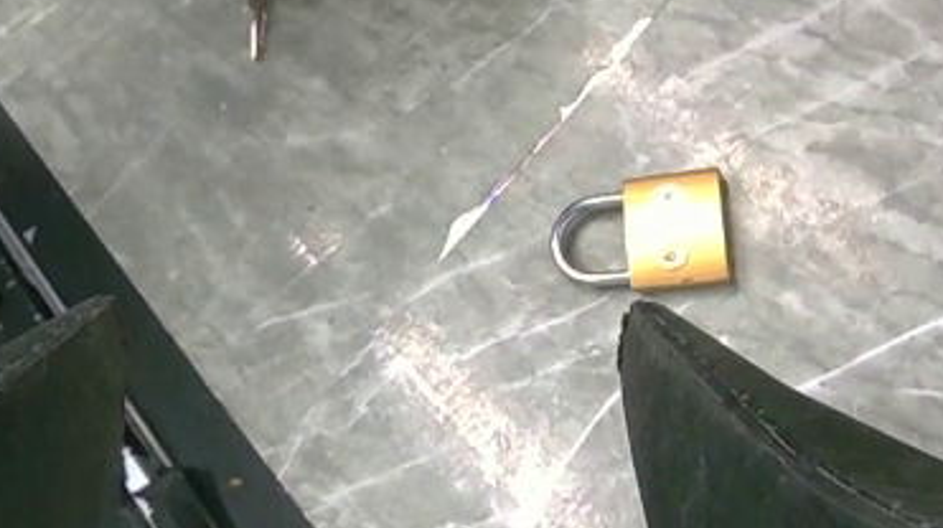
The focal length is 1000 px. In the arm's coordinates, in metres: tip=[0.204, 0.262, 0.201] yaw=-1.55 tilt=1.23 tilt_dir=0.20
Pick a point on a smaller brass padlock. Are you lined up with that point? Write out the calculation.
Smaller brass padlock: pixel (674, 214)
Where the gripper would land if lowered vertically: (680, 424)
Error right in the picture: about 0.006 m
Error up in the picture: about 0.064 m
Picture right, in the arm's axes = (cos(yaw), sin(yaw)) = (cos(-1.55), sin(-1.55)) = (0.021, -1.000)
Picture up, in the arm's axes = (-sin(yaw), cos(yaw)) = (1.000, 0.021)
Move = error right * picture right + error up * picture up = 0.006 * (0.021, -1.000) + 0.064 * (1.000, 0.021) = (0.064, -0.005) m
Target = tip + move = (0.204, 0.262) + (0.064, -0.005) = (0.268, 0.257) m
Length of the move = sqrt(0.064^2 + (-0.005)^2) = 0.064 m
Lined up (within 0.02 m)? 0.064 >= 0.02, so no
